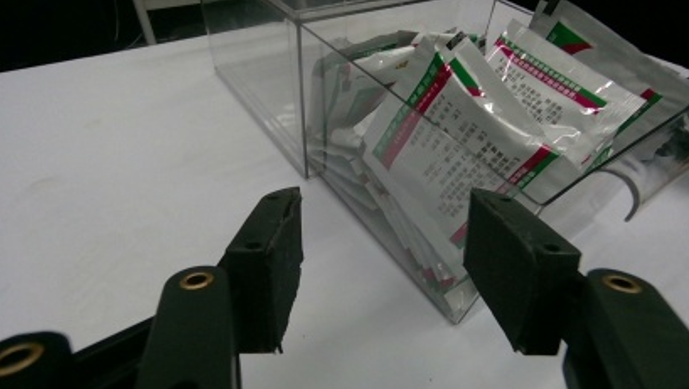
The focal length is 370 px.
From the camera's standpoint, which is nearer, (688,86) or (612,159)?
(612,159)

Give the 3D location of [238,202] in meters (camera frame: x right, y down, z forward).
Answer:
(-0.070, 0.006, 0.242)

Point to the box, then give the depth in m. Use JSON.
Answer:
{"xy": [278, 69], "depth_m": 0.222}

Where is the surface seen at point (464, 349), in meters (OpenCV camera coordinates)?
(0.059, 0.077, 0.180)

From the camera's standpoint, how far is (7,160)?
0.854 ft

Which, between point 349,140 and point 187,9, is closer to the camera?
point 349,140

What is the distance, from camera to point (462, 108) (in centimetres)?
13.9

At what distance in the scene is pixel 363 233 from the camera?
0.750 feet

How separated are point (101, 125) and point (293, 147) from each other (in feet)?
0.547

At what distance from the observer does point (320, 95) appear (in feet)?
0.667

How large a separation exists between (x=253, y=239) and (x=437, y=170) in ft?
0.327

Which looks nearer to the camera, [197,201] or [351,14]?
[351,14]

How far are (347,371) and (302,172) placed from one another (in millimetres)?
135

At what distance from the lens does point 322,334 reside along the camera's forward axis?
0.183 meters

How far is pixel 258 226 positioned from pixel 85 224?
0.657ft

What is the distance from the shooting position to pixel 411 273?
0.201m

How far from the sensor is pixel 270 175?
0.261m

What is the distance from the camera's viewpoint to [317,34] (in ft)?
0.623
